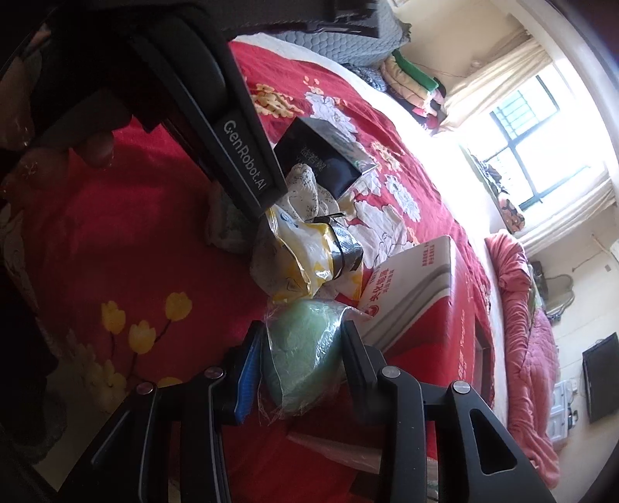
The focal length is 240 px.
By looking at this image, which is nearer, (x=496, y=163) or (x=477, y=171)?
(x=477, y=171)

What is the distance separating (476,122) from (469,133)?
71.8cm

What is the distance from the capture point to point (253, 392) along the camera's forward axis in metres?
0.082

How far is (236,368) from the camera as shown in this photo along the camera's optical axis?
0.076m

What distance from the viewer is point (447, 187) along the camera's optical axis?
0.757m

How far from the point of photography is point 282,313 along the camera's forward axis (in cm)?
11.2

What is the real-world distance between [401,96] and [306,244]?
1.876m

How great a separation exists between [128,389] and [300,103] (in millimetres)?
390

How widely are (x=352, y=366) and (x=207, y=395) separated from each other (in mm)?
53

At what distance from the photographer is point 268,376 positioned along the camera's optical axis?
0.093m

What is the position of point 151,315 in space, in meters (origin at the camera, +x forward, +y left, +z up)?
(0.096, 0.074, -0.024)

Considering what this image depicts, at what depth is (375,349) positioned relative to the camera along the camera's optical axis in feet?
0.300

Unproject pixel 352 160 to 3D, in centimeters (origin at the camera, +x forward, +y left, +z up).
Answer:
(15.2, -3.3, 7.2)

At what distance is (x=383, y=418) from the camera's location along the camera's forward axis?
0.197ft

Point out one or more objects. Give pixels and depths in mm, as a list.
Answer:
- yellow bag (294, 255): 111 mm
- speckled cloth (306, 190): 142 mm

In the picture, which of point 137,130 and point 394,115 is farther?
point 394,115

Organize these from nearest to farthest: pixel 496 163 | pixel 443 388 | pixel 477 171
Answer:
pixel 443 388, pixel 477 171, pixel 496 163

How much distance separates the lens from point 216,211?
4.68 inches
